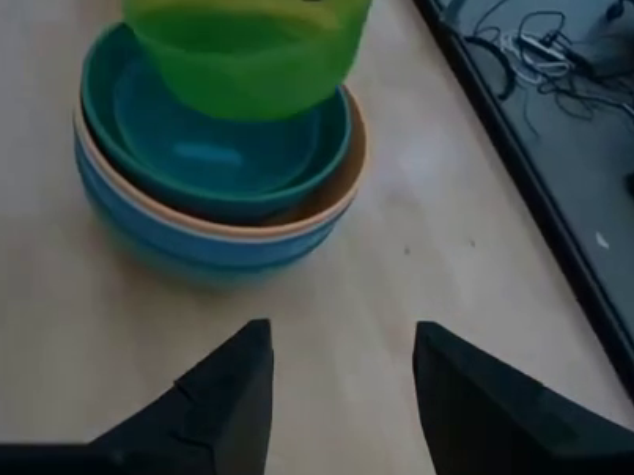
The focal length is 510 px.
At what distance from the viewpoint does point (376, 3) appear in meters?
0.61

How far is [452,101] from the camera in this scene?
56.5 centimetres

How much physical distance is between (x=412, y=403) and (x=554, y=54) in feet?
7.66

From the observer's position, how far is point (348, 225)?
1.385ft

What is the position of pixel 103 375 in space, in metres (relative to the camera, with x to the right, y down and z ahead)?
(-0.127, 0.082, 0.293)

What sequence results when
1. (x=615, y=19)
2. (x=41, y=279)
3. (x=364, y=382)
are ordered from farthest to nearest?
(x=615, y=19) → (x=364, y=382) → (x=41, y=279)

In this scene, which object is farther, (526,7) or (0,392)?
(526,7)

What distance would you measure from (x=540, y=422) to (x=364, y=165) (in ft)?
0.83

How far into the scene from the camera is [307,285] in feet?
1.24

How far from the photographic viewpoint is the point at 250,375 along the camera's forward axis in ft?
0.26

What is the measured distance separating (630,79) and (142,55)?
2684 millimetres

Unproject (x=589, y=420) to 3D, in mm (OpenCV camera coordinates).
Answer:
(34, 23, 65)

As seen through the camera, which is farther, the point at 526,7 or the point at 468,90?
the point at 526,7

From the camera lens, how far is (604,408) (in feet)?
1.40

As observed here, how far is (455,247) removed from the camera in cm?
45.5

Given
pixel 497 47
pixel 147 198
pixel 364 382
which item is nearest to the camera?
pixel 147 198

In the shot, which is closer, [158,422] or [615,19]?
[158,422]

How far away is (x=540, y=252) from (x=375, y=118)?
7.94 inches

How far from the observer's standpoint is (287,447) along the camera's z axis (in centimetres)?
31.3

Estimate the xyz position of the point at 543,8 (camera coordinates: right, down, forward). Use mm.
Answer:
(1065, -1079, 2498)

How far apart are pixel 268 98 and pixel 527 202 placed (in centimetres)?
35.0

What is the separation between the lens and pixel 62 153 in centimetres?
35.7

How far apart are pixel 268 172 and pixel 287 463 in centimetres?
17.8
